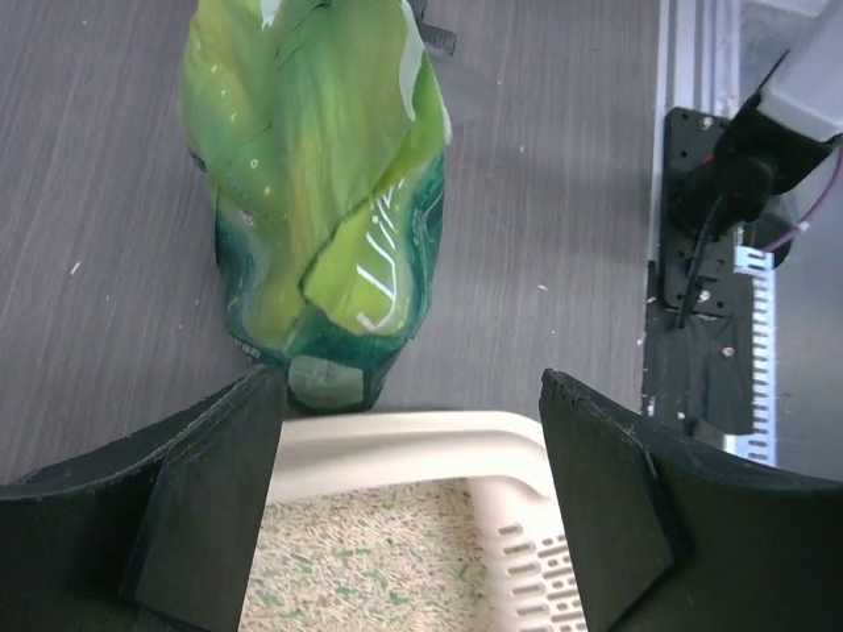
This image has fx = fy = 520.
Which way does the slotted strip travel if it's shoved inward, toward the photo's middle, left or right?

left

Reading this photo left to right like a line of text, which comes first, the litter or the slotted strip?

the litter

If a horizontal line sweeps up the photo from its bottom edge, which would it touch first, the litter or the slotted strip?

the litter

With y pointing up, when moving the mouse from the litter to the slotted strip, is the vertical offset negative or positive?

positive

